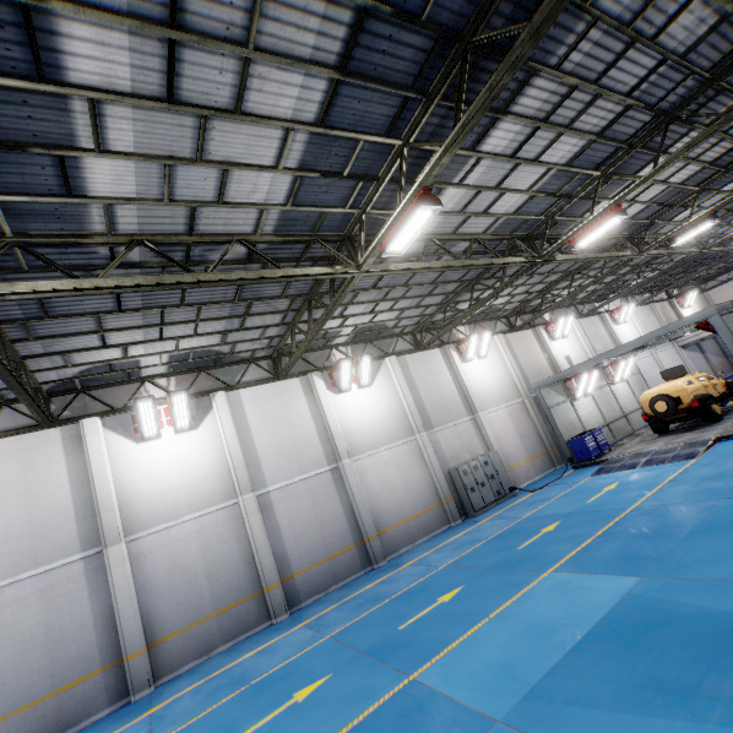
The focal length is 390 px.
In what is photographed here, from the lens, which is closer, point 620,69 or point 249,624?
point 620,69

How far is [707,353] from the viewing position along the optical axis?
34791 mm

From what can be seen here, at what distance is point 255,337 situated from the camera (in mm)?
14087

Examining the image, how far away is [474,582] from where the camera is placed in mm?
9728

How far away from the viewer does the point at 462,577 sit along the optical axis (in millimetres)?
10372

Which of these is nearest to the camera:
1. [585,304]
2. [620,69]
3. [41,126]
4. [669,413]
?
[41,126]

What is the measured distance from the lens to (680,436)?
1650cm

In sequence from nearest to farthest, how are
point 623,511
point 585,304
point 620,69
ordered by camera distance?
1. point 620,69
2. point 623,511
3. point 585,304

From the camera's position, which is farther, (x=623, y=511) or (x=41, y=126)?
(x=623, y=511)

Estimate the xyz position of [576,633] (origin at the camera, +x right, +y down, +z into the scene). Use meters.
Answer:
(3.30, 4.20, 6.19)

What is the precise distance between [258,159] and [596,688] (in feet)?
30.7

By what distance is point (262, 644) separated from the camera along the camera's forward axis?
11.0m

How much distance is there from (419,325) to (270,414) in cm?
878

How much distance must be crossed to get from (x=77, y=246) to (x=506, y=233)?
12.2 m

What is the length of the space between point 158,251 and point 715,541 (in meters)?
12.0

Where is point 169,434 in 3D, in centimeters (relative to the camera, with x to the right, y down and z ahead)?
(-678, 234, 1336)

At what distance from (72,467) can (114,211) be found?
348 inches

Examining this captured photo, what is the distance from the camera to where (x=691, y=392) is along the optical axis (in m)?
17.2

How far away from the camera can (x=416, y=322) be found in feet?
63.1

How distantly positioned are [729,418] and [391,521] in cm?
1466

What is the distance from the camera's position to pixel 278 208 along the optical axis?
27.2 ft

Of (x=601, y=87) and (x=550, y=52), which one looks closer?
(x=550, y=52)

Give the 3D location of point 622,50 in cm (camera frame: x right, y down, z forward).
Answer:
(498, -615, 780)
